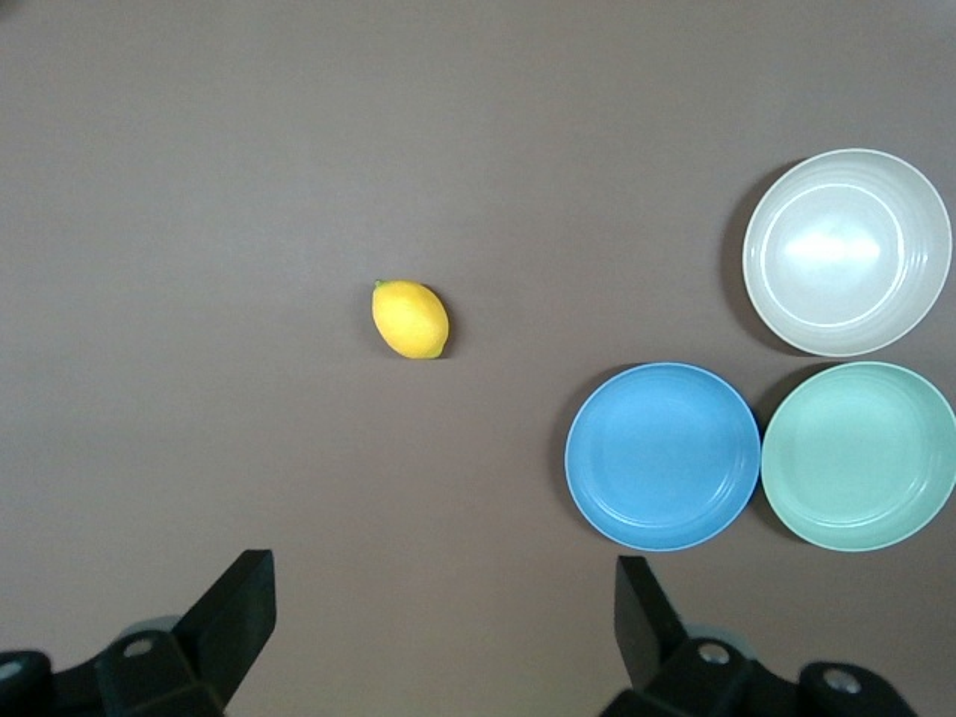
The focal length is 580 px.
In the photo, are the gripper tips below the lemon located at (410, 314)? Yes.
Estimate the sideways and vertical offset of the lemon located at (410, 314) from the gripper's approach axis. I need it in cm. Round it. The gripper should go 5 cm left and 8 cm up.
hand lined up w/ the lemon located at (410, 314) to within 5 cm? no
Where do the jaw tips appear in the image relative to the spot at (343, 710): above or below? In the image, the jaw tips are above the spot at (343, 710).
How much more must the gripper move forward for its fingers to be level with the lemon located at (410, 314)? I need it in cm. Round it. 36 cm ahead.
